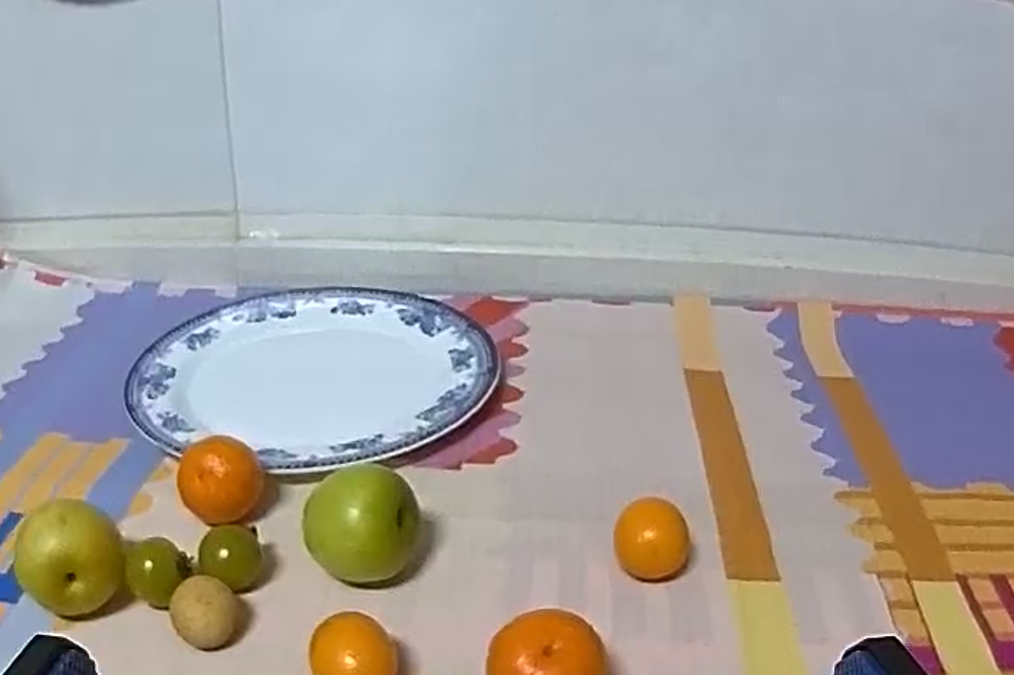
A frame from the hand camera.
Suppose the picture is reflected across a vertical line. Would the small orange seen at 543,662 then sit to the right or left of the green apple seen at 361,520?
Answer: left
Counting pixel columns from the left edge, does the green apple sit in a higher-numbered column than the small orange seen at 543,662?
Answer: no
